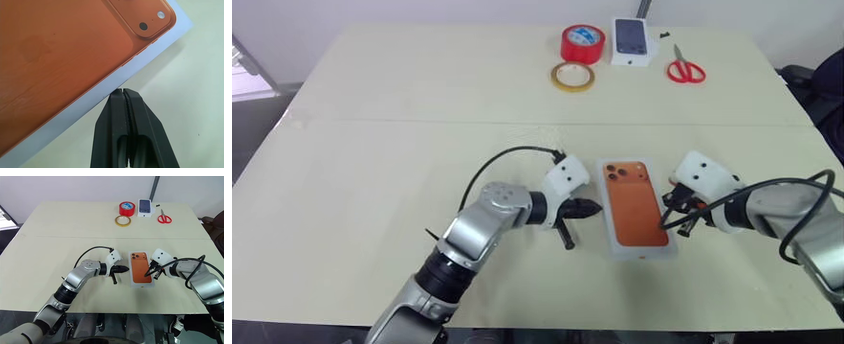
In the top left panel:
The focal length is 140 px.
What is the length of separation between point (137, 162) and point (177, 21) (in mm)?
109

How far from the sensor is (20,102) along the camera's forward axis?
3.38 inches

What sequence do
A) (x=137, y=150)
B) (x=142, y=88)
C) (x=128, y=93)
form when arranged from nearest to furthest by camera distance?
(x=137, y=150)
(x=128, y=93)
(x=142, y=88)

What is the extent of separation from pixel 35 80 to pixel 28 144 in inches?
1.52

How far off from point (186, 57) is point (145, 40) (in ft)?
0.255

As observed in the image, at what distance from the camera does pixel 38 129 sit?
7.8cm

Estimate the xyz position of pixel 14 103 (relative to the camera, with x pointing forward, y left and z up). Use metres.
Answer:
(0.085, 0.060, -0.013)

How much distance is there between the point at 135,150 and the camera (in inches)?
2.45

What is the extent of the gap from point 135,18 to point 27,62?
0.085 m

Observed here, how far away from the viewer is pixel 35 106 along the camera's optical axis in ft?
0.287

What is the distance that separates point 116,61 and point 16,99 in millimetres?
70

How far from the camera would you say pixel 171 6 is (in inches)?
4.45

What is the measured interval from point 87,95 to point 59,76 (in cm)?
2.4

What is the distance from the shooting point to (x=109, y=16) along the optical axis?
0.354 ft

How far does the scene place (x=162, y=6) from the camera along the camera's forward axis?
0.367 ft

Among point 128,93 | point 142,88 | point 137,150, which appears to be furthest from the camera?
point 142,88

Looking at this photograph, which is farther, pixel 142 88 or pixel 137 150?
pixel 142 88

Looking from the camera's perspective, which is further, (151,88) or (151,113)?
(151,88)

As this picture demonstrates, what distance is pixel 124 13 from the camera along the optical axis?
109 millimetres

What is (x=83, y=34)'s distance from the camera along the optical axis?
10.1 cm

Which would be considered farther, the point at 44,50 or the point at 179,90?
the point at 179,90

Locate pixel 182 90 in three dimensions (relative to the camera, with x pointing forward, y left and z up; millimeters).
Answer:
(149, -79, -7)

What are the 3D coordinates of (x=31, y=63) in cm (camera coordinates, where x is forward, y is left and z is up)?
(9.1, 5.2, 1.4)
